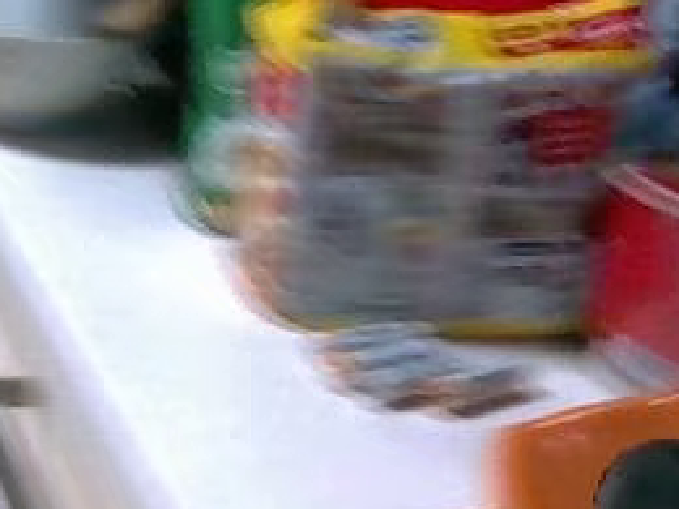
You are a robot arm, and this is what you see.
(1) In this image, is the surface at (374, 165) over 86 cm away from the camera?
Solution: no
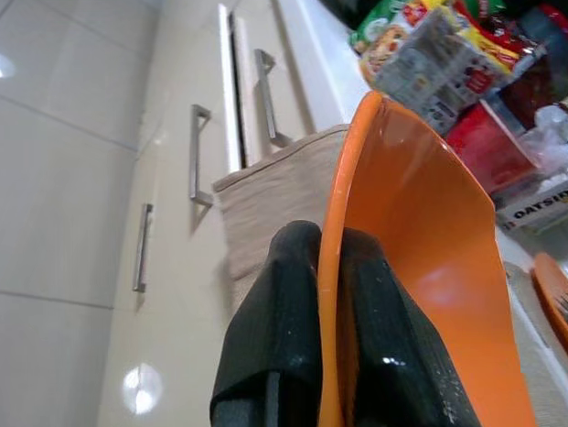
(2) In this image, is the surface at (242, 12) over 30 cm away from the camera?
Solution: yes
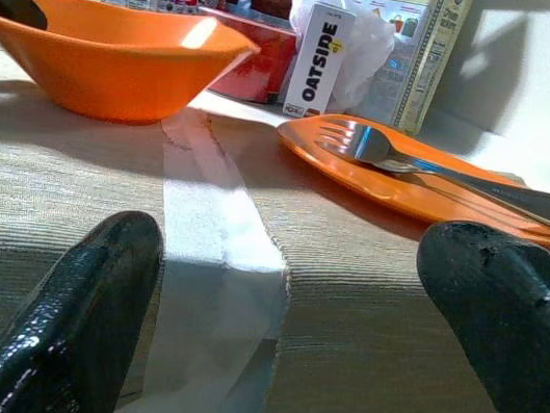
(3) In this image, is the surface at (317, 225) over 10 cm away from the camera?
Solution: yes
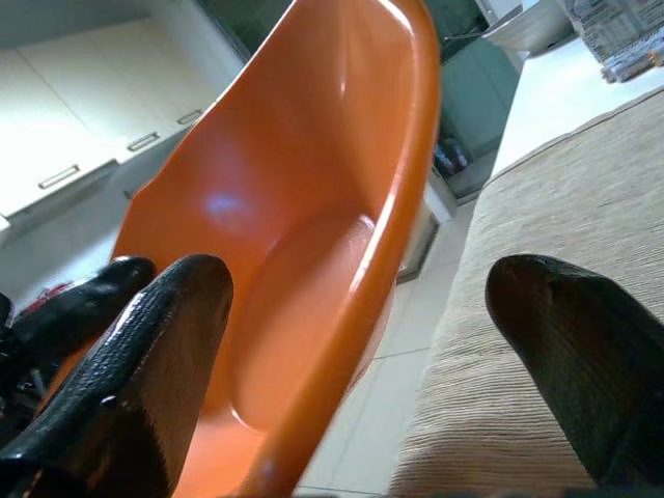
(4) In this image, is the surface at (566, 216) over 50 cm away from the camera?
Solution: no
